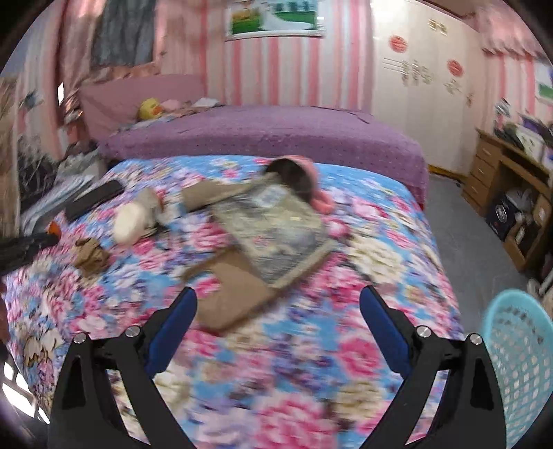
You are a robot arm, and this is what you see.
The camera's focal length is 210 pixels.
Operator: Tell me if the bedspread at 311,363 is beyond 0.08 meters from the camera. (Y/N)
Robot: Y
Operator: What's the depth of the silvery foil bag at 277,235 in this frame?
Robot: 0.22 meters
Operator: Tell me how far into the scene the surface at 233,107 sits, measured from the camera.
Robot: 2.00 meters
